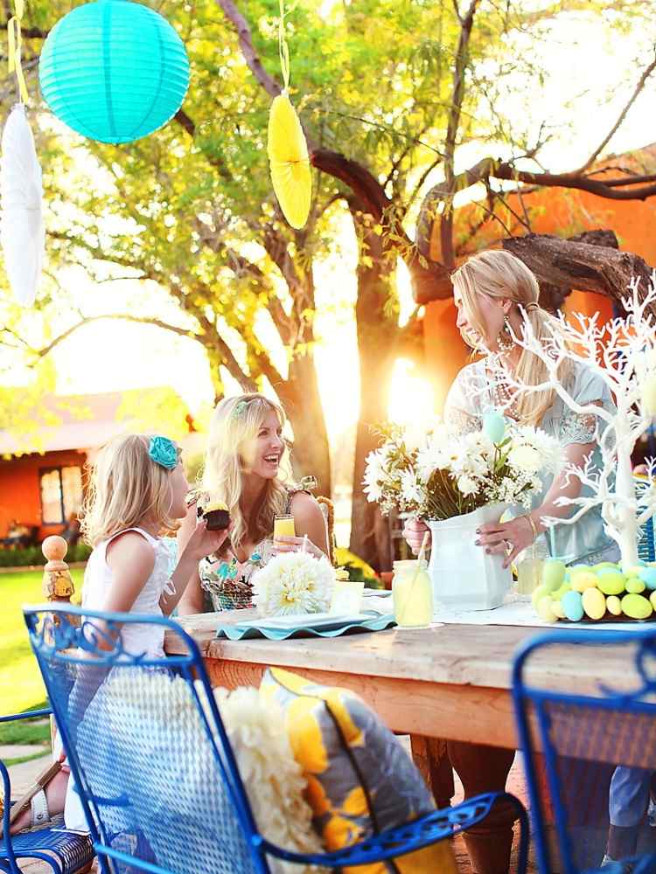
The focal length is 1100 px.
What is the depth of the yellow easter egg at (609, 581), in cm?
223.2
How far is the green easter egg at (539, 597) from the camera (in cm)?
241.2
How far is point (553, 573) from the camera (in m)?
2.416
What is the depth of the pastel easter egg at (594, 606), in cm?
225.2
